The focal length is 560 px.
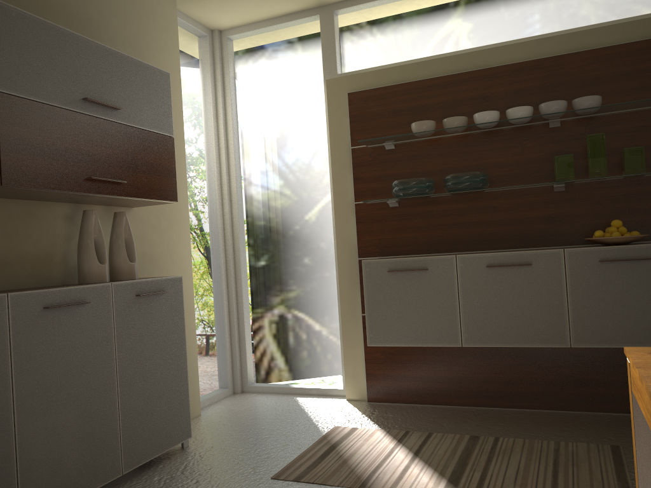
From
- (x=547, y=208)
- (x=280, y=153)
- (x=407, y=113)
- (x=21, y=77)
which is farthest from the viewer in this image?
(x=280, y=153)

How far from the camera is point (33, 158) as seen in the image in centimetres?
246

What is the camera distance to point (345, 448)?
3.14 metres

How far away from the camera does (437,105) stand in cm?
386

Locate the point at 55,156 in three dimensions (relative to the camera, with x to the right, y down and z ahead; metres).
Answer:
(-1.23, -0.40, 2.57)

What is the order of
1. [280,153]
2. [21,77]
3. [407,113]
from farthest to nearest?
[280,153]
[407,113]
[21,77]

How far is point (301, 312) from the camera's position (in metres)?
4.44

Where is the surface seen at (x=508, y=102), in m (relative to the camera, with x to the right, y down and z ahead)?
(1.20, -0.92, 3.68)

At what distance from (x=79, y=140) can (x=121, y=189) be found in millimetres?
337

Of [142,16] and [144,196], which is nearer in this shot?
[144,196]

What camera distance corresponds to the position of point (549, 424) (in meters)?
3.35

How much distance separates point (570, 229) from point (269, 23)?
9.11 feet

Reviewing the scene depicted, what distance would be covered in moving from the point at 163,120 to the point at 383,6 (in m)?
1.92

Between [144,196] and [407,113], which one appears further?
[407,113]

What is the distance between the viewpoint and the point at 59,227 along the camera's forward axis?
299 cm

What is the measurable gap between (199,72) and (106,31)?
3.73 ft

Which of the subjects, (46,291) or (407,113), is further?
(407,113)

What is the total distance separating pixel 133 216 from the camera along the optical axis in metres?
3.52

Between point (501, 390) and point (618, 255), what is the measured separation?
46.0 inches

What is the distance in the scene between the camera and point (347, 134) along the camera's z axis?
416 cm

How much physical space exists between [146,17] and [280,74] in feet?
3.70

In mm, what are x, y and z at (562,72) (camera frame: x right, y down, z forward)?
(1493, -1084, 3554)

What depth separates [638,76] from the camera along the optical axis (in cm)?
339
